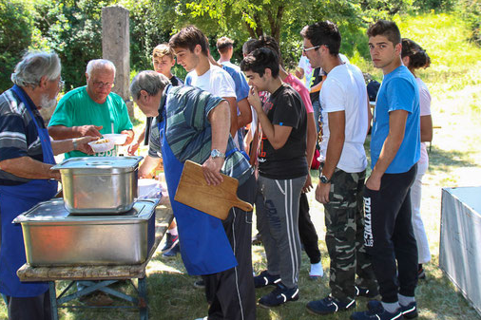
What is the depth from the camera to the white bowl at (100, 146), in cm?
300.8
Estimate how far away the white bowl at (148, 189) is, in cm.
298.2
